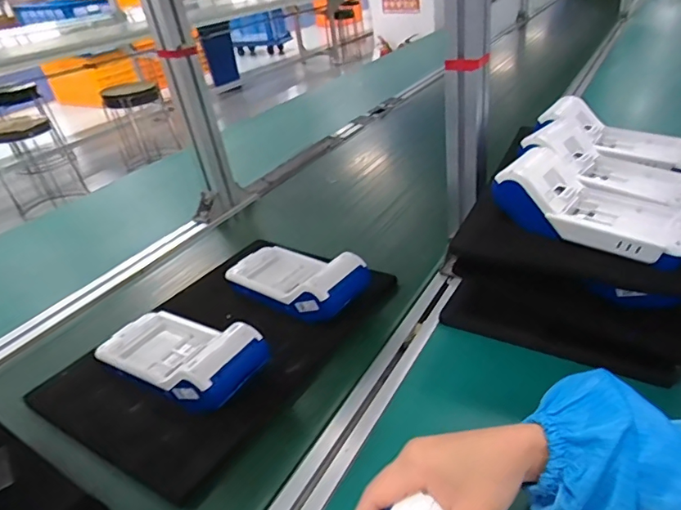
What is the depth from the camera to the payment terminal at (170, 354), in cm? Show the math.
Edges: (94, 353), (269, 358)
True size parallel to the image plane ≈ 18.2 cm
Size in the image = √((269 − 94)² + (358 − 353)²) = 175 px
Focal length ≈ 490 px
Distance from the camera = focal length × true size ÷ size in the image = 490 × 18.2 ÷ 175 = 51.0 cm
